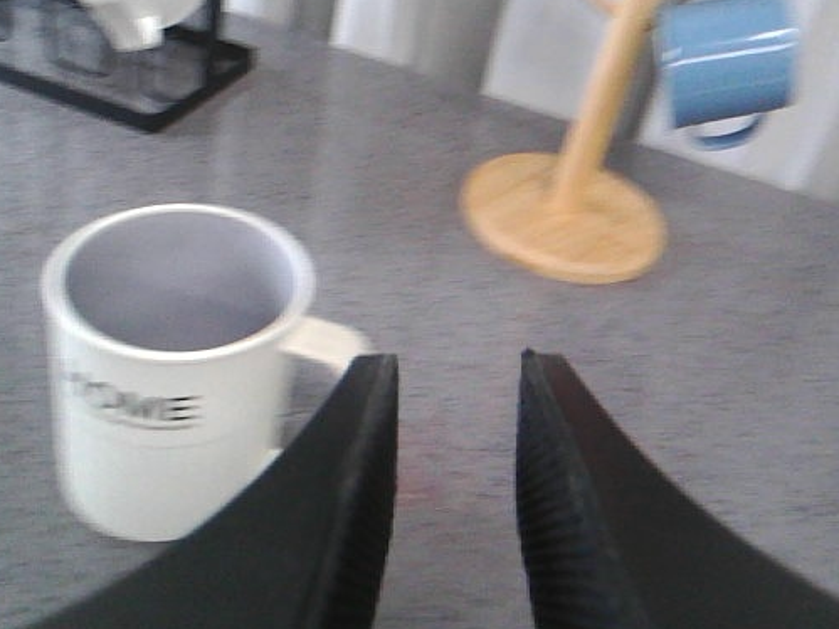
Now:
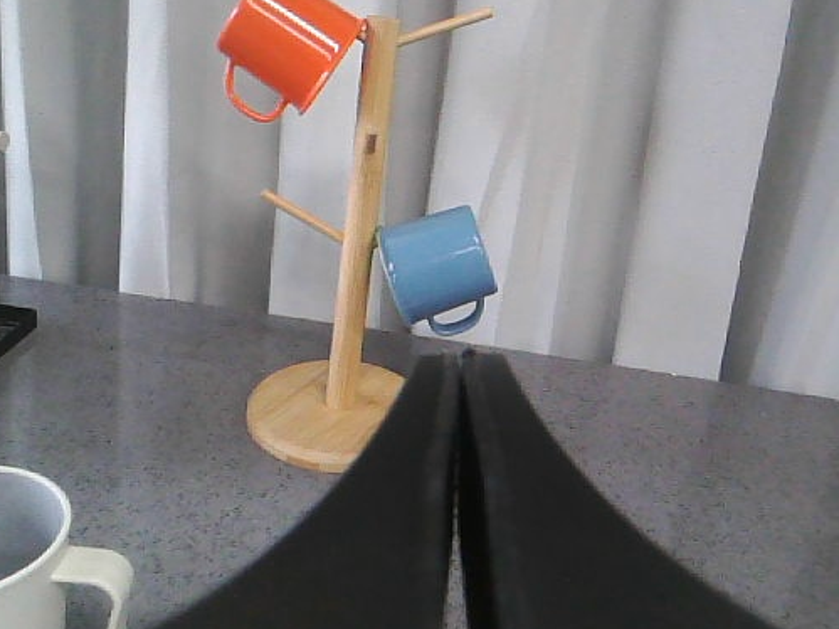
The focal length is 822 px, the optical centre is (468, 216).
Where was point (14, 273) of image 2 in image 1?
[233, 8]
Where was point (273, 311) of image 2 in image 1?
[491, 92]
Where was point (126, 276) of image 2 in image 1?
[343, 28]
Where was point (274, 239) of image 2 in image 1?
[503, 10]
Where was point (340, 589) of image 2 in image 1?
on the gripper
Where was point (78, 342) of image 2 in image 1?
[293, 90]
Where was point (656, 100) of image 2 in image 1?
out of view
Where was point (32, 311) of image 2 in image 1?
[251, 51]
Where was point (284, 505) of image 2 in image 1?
[502, 304]
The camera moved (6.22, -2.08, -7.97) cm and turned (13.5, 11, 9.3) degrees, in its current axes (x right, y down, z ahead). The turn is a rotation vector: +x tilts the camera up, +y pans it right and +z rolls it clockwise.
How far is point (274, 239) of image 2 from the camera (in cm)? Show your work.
In image 1: (503, 10)
Lens distortion: small
Without the rotation = (503, 10) rotated by (-13.5, -11, -9.3) degrees = (328, 216)
Disparity in x = 328 - 274 = 54 px
Pixels from centre = 328 - 468 = -140 px
Depth = (focal length · move right - pixels from centre · move ahead) / disparity = (822 · 6.22 - (-140) · (-7.97)) / 54 = (5112.84 - 1115.8) / 54 = 3997.04 / 54 = 74.0 cm
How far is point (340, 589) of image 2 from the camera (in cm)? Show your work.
In image 1: it moves with the camera, so can't triangulate
Depth ≈ 6.2 cm
